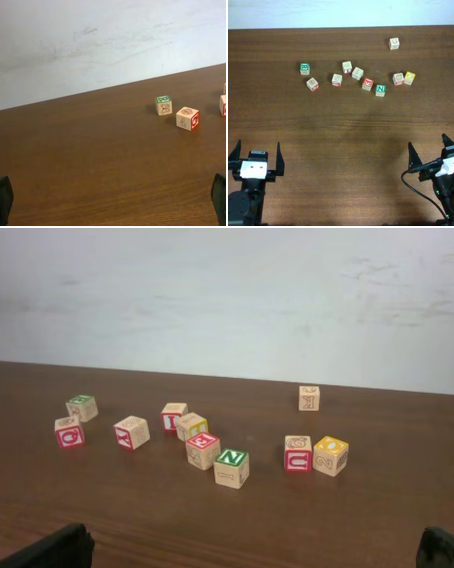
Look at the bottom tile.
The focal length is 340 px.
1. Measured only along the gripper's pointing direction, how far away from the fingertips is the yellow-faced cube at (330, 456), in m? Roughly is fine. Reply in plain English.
Estimated 0.26 m.
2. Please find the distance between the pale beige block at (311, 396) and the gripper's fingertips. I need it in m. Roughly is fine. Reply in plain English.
Around 0.44 m, I'd say.
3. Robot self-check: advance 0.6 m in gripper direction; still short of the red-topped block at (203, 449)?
No.
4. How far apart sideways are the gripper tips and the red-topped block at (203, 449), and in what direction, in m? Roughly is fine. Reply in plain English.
Roughly 0.06 m to the left for the red-topped block at (203, 449).
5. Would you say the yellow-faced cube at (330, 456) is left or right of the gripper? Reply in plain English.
I'd say right.
